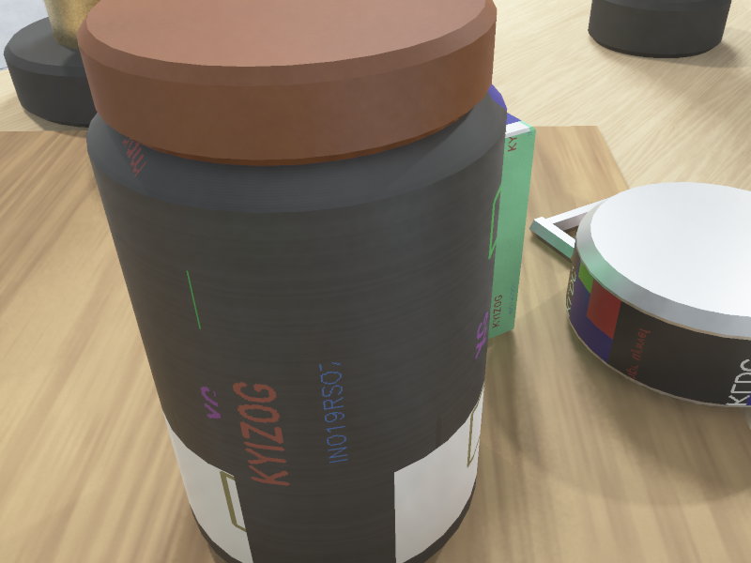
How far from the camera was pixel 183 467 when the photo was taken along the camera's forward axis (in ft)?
0.535

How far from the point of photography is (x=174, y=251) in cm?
11.4

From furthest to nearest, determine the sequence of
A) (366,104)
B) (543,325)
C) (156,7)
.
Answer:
(543,325), (156,7), (366,104)

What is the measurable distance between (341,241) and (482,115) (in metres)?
0.035

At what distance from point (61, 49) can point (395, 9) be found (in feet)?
1.157

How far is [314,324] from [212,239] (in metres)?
0.022

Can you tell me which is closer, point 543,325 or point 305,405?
point 305,405

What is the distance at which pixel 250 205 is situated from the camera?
0.346 feet

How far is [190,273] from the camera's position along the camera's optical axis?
0.116 m

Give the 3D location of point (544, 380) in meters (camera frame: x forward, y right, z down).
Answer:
(0.228, 0.054, 0.031)

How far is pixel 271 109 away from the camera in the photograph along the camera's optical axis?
99 millimetres

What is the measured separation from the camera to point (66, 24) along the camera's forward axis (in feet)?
1.309

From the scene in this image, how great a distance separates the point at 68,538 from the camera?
186 mm

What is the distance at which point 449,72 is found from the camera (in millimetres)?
107

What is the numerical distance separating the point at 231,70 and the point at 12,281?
0.727 ft

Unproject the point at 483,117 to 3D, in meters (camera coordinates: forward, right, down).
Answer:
(0.123, 0.019, -0.028)

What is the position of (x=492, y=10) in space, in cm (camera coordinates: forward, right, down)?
(12.0, 2.0, -4.5)

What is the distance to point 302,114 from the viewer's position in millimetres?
100

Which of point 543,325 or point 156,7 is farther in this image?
point 543,325

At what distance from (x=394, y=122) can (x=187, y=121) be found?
0.098 ft

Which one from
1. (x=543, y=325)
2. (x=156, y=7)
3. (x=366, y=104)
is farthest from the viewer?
(x=543, y=325)
